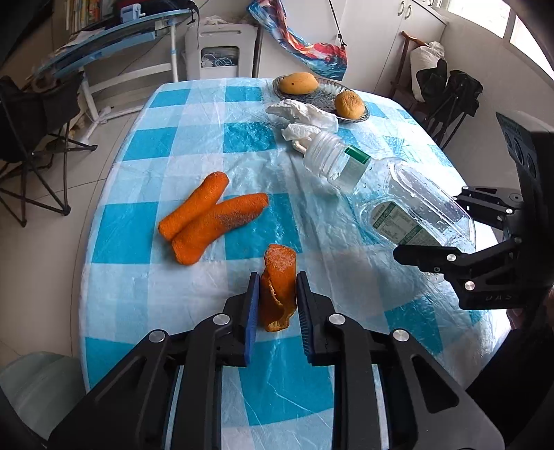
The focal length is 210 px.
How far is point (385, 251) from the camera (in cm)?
16.3
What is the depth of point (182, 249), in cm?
12.7
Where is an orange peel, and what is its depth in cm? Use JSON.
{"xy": [279, 287], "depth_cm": 11.2}
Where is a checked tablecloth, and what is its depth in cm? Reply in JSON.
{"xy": [194, 138], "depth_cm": 20.3}
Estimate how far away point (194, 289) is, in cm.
12.6
